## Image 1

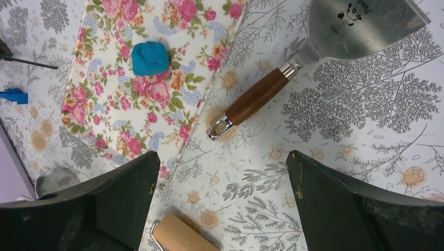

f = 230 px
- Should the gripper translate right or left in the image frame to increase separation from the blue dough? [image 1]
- right
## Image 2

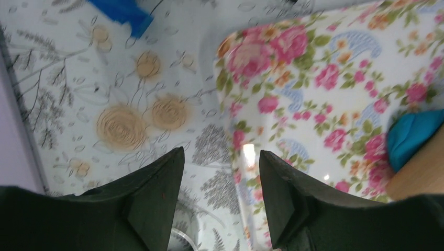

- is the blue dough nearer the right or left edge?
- right
